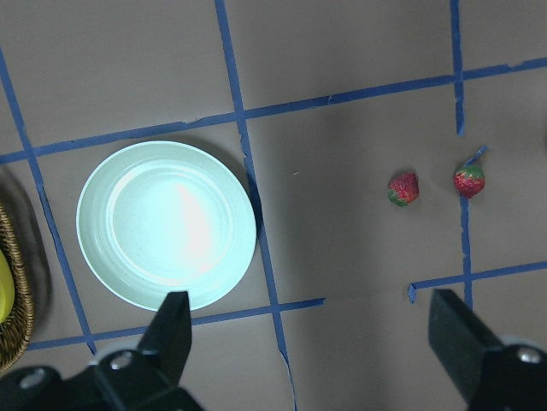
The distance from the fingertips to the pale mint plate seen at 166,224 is 33.2 centimetres.
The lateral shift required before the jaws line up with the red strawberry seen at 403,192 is 11.5 centimetres right.
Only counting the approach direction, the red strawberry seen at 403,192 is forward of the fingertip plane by 27.8 centimetres.
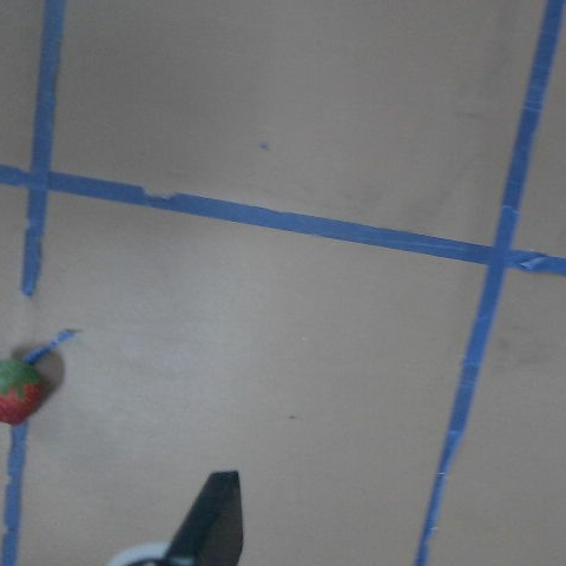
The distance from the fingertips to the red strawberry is 22.5 centimetres.
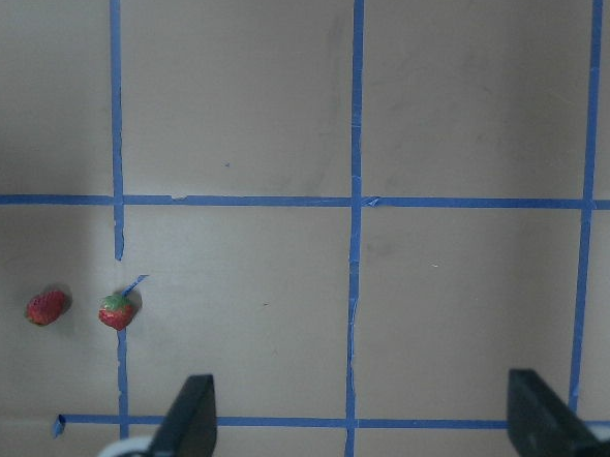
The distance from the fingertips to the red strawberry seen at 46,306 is 43.0 centimetres.
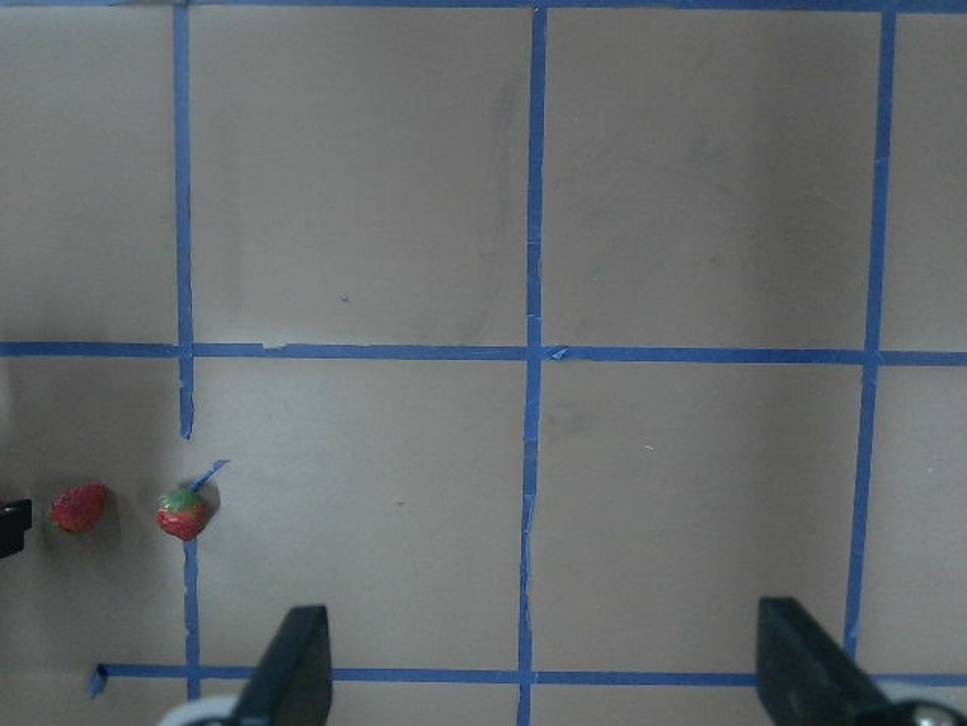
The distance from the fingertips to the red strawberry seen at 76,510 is 43.0 centimetres.
